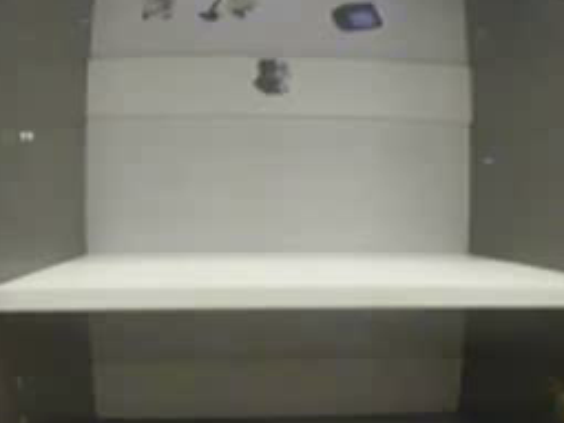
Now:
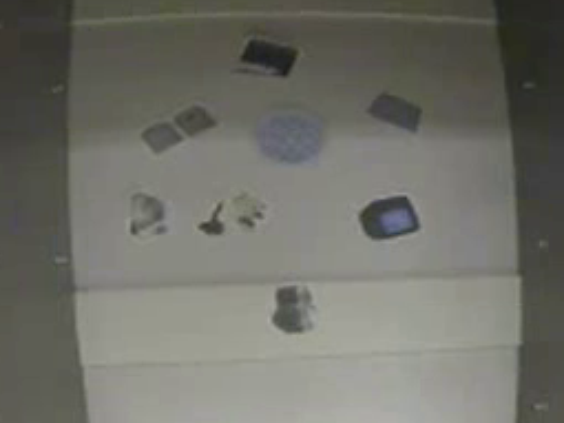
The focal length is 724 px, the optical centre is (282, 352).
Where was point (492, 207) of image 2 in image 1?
[443, 16]
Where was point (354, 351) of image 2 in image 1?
[323, 113]
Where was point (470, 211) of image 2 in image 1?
[424, 18]
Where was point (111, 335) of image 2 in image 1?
[115, 92]
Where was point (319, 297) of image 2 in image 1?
[295, 69]
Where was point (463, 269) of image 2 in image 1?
[418, 58]
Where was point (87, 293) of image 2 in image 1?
[99, 60]
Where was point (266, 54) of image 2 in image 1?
out of view
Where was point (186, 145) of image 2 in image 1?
out of view
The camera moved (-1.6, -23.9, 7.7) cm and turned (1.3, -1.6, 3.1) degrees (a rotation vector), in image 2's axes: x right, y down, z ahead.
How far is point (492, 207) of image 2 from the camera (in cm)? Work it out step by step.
In image 1: (443, 16)
Lens distortion: too large to triangulate
Depth: about 58.8 cm
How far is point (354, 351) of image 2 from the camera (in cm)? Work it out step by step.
In image 1: (323, 113)
Lens distortion: too large to triangulate
Depth: about 59.7 cm
